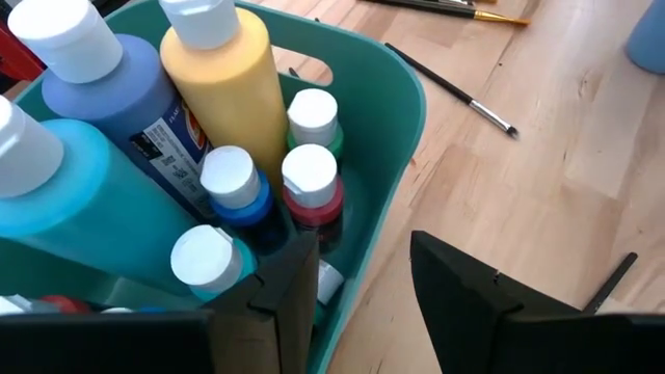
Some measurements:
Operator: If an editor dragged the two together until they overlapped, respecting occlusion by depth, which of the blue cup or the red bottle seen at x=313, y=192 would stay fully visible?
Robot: The red bottle.
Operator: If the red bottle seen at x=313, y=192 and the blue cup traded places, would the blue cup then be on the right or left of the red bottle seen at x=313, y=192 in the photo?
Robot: Left.
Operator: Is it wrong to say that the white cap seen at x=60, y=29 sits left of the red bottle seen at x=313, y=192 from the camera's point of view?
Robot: No.
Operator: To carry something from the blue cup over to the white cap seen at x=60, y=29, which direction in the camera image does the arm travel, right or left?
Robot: Left.
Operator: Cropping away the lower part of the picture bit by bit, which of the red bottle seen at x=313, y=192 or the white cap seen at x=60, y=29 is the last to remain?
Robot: The white cap.
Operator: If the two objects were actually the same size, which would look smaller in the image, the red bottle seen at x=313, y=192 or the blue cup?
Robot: The blue cup.
